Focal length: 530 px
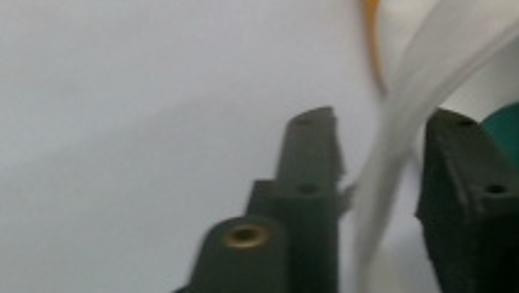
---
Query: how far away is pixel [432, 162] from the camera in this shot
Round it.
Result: 9 centimeters
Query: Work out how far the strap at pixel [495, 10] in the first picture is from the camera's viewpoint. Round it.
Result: 8 centimeters
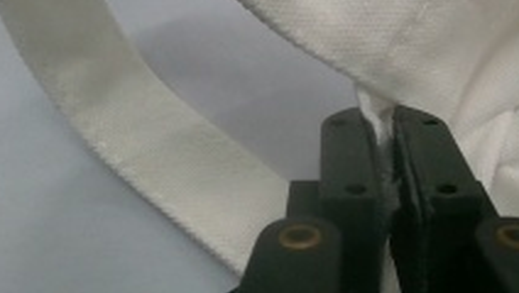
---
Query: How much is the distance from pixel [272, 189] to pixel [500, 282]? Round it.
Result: 5 centimeters
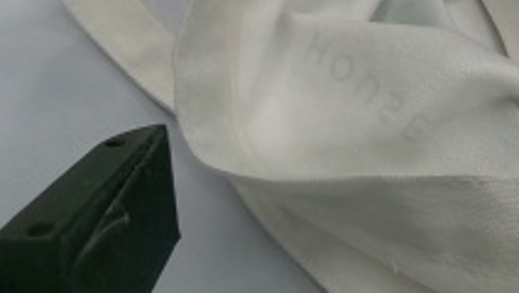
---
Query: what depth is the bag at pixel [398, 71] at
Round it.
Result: 16 centimeters
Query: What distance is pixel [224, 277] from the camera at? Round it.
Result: 17 centimeters
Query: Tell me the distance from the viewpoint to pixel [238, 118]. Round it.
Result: 17 centimeters
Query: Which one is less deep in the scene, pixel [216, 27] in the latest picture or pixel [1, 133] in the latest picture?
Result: pixel [216, 27] in the latest picture
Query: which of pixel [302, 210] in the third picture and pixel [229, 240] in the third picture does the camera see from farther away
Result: pixel [229, 240] in the third picture
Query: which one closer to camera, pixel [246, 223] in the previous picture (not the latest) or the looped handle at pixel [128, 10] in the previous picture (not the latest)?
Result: pixel [246, 223] in the previous picture (not the latest)
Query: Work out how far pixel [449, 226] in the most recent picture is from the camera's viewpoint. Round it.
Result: 13 centimeters
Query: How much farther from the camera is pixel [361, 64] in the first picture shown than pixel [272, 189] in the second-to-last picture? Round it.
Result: 10 centimeters
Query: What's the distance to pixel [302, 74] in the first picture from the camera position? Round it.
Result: 21 centimeters
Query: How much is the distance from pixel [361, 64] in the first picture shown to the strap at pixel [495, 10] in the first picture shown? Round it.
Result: 13 centimeters
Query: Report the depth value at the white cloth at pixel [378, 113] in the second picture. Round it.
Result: 9 centimeters
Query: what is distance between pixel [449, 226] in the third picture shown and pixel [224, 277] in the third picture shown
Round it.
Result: 8 centimeters
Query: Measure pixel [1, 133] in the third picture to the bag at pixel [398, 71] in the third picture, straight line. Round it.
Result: 13 centimeters
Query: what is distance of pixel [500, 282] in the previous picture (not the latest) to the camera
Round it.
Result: 6 centimeters
